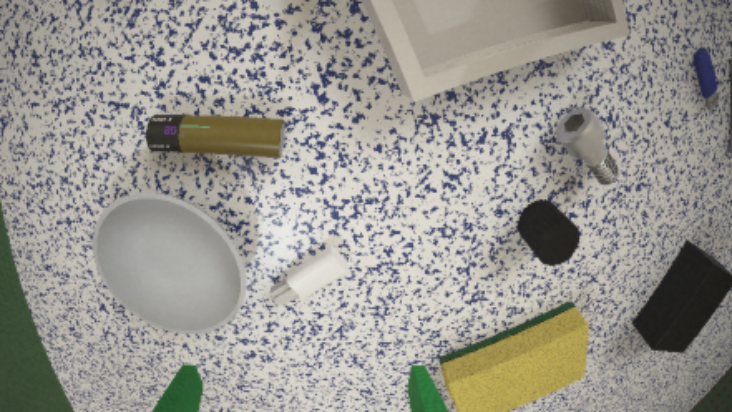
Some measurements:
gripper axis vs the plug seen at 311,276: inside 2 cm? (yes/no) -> no
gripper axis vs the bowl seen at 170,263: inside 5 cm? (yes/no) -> no
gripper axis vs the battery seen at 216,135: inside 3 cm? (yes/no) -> no
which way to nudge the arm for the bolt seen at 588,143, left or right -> right
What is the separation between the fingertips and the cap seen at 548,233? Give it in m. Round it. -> 0.14 m
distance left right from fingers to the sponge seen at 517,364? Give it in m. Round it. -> right: 0.14 m
